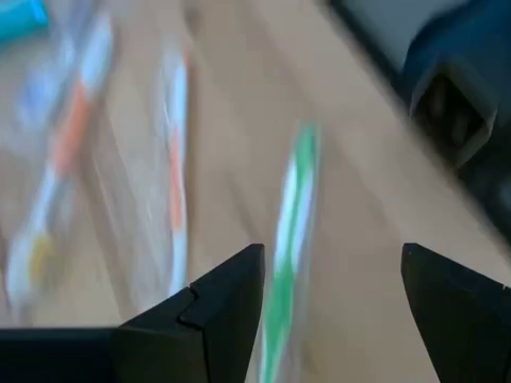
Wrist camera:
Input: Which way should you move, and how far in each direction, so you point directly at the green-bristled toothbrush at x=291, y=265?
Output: 15 millimeters to the left; 36 millimeters down
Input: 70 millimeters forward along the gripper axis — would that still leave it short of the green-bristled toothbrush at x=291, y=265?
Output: Nope
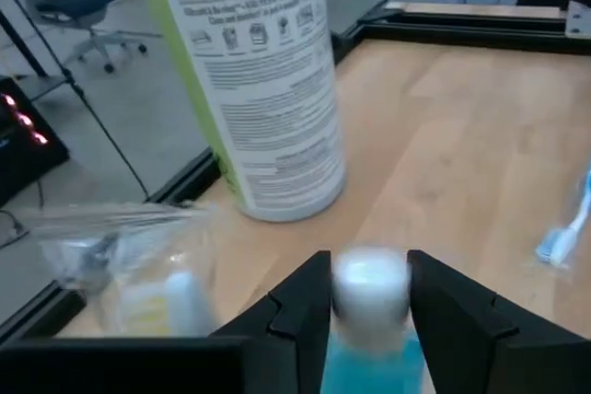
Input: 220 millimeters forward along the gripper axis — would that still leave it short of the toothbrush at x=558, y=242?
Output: Nope
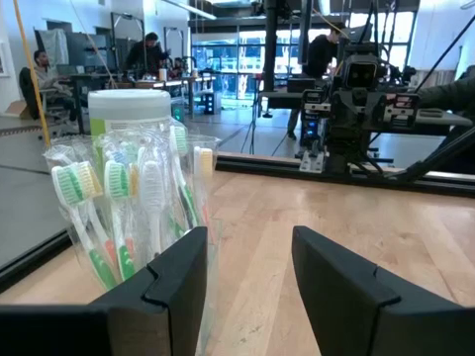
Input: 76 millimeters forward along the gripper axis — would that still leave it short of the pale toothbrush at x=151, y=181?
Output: Yep
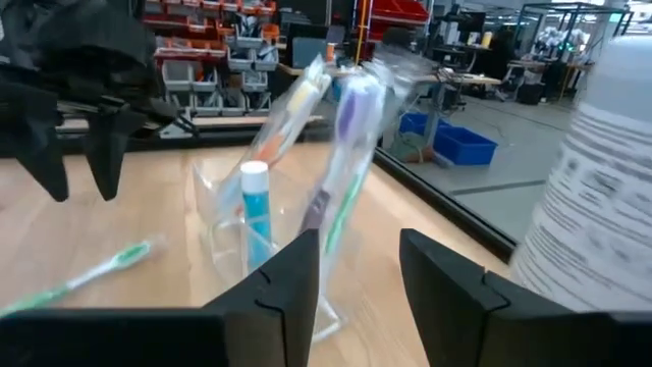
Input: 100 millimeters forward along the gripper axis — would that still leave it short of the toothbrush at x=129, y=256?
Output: Yep
